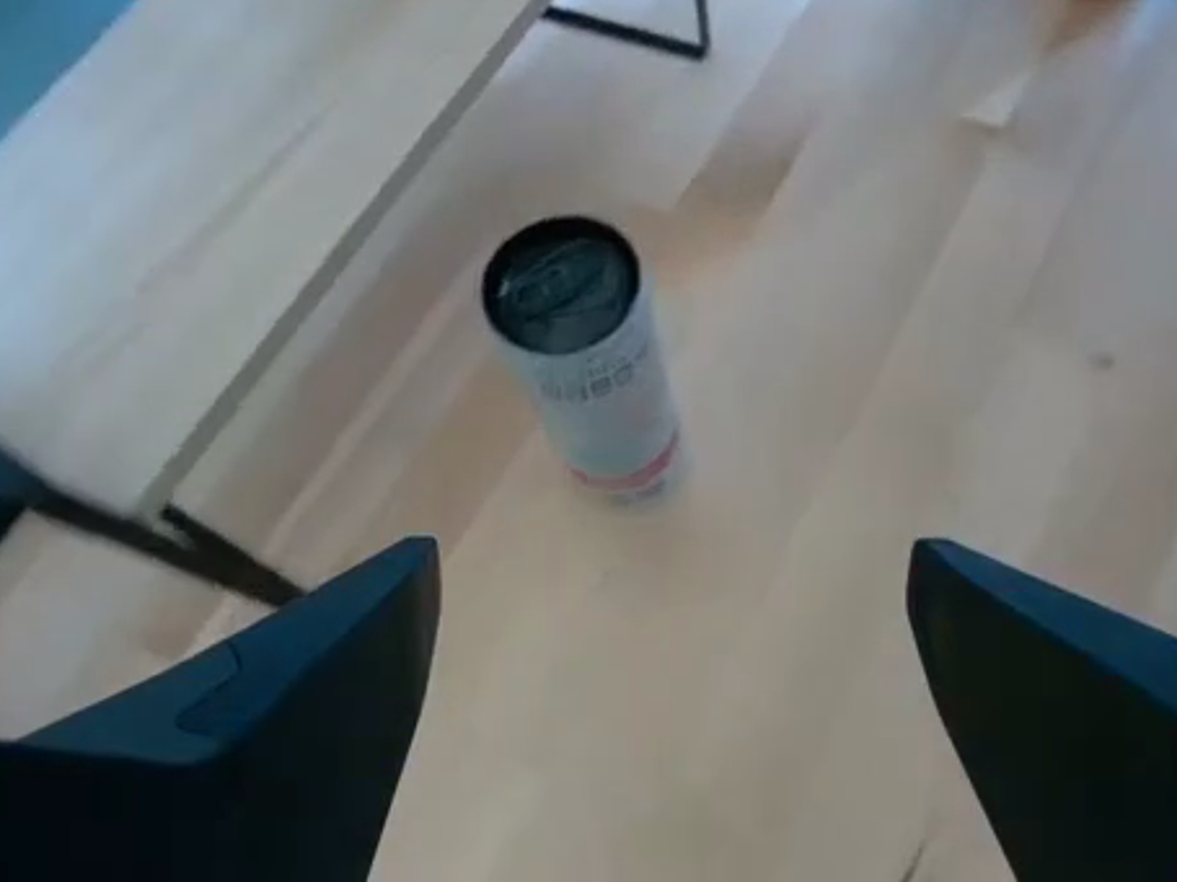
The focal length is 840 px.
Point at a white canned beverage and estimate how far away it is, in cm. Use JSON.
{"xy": [567, 290], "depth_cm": 27.6}
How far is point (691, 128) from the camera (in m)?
0.50
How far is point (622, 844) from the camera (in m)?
0.34
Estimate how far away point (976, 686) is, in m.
0.09
